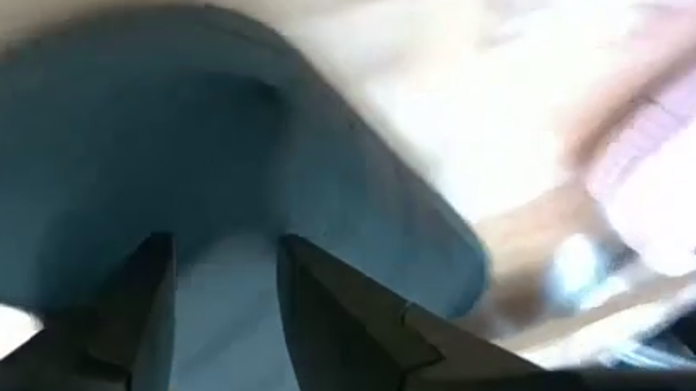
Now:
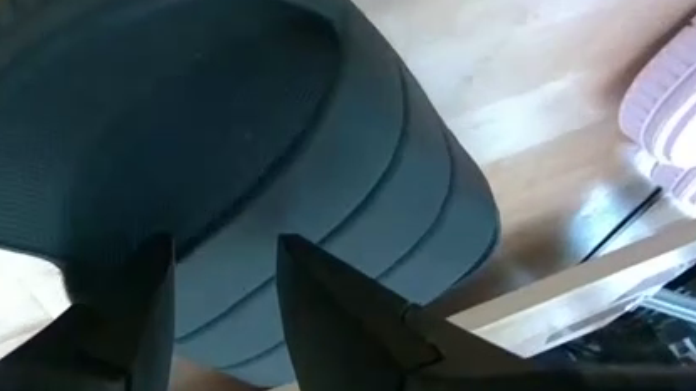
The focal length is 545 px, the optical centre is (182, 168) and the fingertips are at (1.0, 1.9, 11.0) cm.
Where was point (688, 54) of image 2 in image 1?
[646, 125]
